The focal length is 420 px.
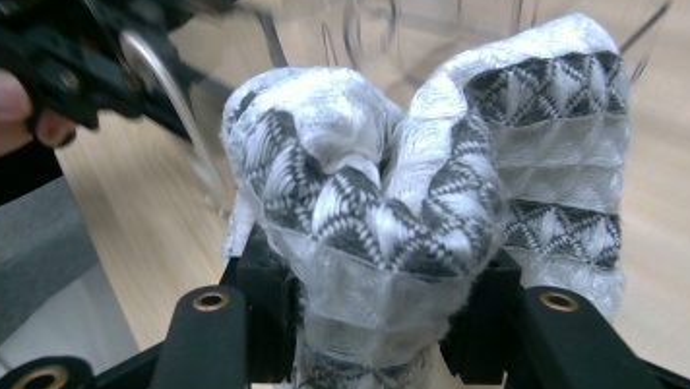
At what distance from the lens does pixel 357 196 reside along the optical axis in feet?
0.210

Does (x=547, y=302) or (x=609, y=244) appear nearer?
(x=547, y=302)

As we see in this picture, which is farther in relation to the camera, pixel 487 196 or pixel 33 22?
pixel 33 22

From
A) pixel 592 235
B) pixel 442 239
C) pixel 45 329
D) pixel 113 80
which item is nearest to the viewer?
pixel 442 239

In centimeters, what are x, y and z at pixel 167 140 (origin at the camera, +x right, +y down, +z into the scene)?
(-13.4, -4.1, 31.2)

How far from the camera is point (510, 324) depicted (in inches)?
2.91

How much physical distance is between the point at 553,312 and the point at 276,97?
0.187 ft

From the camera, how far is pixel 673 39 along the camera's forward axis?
27.9 centimetres

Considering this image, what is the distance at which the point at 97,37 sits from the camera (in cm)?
18.7

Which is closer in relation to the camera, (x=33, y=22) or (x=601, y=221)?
(x=601, y=221)

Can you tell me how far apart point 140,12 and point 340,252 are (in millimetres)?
168

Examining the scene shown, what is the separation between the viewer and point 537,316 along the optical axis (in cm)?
6.6

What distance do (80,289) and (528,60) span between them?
1.126 ft

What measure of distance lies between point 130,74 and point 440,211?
0.506ft

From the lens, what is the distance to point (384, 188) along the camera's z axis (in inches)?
2.83

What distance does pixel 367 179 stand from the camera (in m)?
0.068

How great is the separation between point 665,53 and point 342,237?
302 mm

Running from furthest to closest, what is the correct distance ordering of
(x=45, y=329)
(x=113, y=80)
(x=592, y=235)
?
(x=45, y=329), (x=113, y=80), (x=592, y=235)

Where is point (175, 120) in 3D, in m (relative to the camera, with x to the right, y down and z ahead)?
(-0.072, -0.031, 0.176)

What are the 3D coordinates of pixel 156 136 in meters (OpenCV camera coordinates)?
(-0.147, -0.045, 0.319)

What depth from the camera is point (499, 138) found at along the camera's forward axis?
8.5 cm

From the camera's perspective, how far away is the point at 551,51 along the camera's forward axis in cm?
8.0
